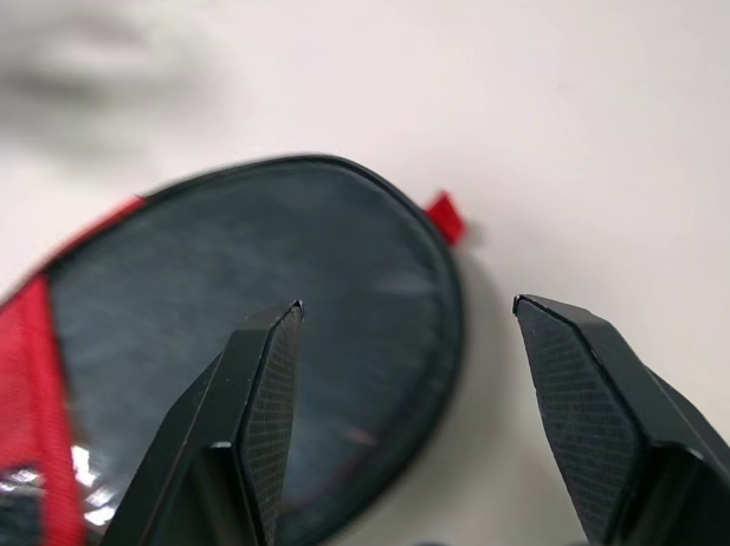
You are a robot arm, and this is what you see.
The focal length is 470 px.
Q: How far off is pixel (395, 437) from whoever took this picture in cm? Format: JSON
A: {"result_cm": 13.9}
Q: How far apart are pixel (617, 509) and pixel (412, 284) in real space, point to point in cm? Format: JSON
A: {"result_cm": 11.3}
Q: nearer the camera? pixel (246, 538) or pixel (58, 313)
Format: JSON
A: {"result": "pixel (246, 538)"}
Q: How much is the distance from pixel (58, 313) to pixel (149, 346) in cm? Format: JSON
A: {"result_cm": 4.5}
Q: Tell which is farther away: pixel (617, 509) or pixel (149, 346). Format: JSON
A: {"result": "pixel (149, 346)"}
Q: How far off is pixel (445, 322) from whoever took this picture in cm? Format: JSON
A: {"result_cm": 16.2}
